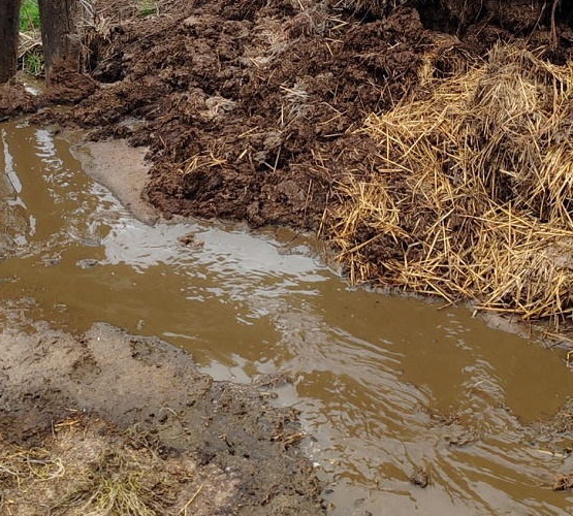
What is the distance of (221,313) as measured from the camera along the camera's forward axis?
439 cm

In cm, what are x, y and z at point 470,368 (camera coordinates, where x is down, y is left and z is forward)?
(52, -86, 402)

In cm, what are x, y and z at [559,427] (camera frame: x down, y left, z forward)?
(72, -116, 369)

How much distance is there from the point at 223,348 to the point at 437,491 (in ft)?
4.14

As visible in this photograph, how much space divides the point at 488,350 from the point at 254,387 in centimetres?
115

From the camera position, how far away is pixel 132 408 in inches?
150

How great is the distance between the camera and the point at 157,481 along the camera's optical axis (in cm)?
343

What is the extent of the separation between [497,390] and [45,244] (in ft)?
8.55

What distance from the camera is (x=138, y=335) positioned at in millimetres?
4230

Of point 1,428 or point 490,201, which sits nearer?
point 1,428

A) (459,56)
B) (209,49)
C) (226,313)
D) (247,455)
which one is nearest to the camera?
(247,455)

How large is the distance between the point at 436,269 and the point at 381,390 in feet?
3.11

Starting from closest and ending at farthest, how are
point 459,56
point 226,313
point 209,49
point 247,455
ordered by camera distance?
point 247,455
point 226,313
point 459,56
point 209,49

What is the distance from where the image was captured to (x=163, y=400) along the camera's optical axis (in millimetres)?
3839

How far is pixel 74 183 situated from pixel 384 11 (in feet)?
7.85

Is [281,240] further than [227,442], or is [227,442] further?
[281,240]

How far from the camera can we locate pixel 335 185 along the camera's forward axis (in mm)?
5062

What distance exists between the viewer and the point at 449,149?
4958 mm

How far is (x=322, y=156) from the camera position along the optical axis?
207 inches

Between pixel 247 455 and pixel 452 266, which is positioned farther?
pixel 452 266

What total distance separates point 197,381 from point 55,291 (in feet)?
3.48

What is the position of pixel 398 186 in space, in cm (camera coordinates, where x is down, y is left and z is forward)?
(-41, -64, 492)

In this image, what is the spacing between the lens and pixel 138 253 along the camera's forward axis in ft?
15.8
